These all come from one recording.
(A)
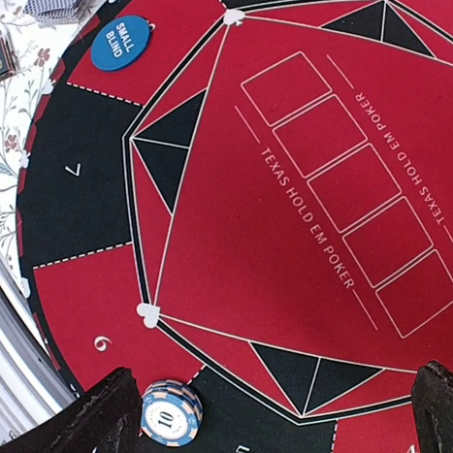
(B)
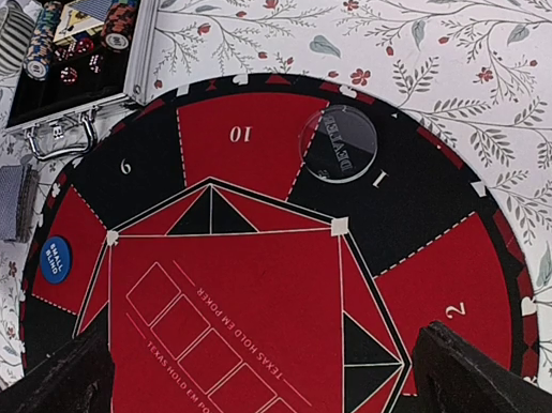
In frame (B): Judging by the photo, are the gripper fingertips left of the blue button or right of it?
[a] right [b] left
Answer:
a
